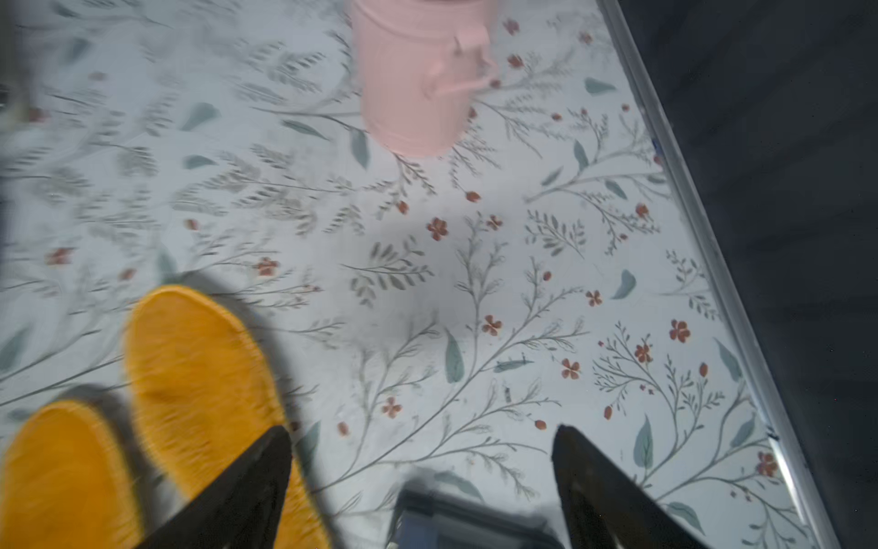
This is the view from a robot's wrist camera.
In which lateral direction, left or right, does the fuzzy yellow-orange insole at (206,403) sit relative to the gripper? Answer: left
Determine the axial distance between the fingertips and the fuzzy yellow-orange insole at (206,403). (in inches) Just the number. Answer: 2.9
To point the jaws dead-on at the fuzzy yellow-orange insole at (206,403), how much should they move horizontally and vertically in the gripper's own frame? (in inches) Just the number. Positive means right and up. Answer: -5.4, -2.7
